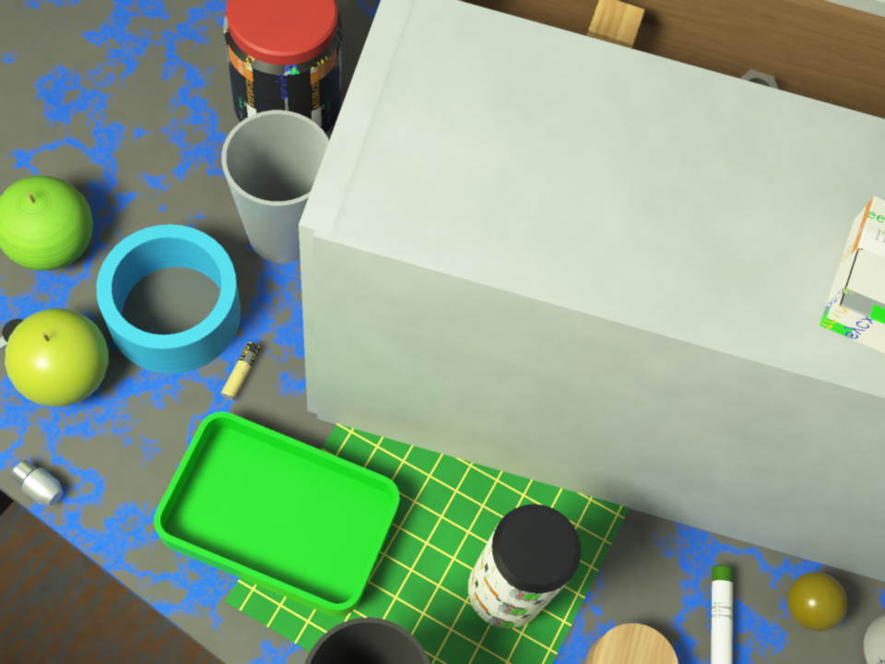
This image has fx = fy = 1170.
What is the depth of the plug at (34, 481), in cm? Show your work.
Actual size ≈ 3.7 cm
Edge pixels: (15, 466), (57, 499)
Size in pixels = √((57 - 15)² + (499 - 466)²) = 53 px
Depth = focal length · actual size / size in pixels = 1170 · 3.7 / 53 = 81.7 cm
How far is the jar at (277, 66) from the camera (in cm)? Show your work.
Actual size ≈ 8.1 cm
Edge pixels: (229, 66), (340, 66)
Size in pixels = 340 - 229 = 111 px
Depth = focal length · actual size / size in pixels = 1170 · 8.1 / 111 = 85.4 cm
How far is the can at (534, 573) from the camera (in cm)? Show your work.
Actual size ≈ 4.9 cm
Edge pixels: (486, 546), (561, 588)
Size in pixels = √((561 - 486)² + (588 - 546)²) = 86 px
Depth = focal length · actual size / size in pixels = 1170 · 4.9 / 86 = 66.7 cm
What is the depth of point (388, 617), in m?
0.79
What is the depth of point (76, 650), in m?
1.62
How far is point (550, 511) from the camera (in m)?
0.69
